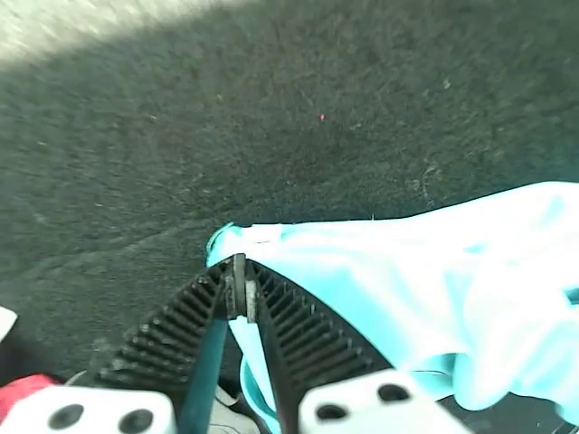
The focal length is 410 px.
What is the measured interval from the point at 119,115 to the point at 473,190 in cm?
14.8

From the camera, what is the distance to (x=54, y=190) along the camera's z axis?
0.171 metres

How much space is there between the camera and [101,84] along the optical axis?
15.3 centimetres

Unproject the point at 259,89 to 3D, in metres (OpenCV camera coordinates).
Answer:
(-0.008, -0.045, 0.154)

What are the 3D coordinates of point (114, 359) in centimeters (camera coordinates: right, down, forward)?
(-3.5, 3.1, 8.7)

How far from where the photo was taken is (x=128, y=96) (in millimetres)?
155

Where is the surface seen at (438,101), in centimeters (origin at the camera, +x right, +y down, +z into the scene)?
(6.1, -4.2, 15.9)

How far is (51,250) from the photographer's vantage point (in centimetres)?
18.3

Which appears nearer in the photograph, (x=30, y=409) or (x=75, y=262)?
(x=30, y=409)

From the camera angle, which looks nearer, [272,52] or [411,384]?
[411,384]

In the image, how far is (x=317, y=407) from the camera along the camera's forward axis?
73mm

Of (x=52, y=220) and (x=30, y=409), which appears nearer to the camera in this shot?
(x=30, y=409)

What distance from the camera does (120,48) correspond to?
0.486 feet

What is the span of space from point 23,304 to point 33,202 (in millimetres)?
54

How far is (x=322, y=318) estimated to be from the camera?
10.1 centimetres

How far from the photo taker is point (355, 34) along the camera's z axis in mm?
146

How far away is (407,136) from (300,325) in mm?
98

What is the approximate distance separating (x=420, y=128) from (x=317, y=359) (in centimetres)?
10.9

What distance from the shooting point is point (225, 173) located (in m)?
0.167

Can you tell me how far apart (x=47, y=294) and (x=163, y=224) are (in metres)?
0.068

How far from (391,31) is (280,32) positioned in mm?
39
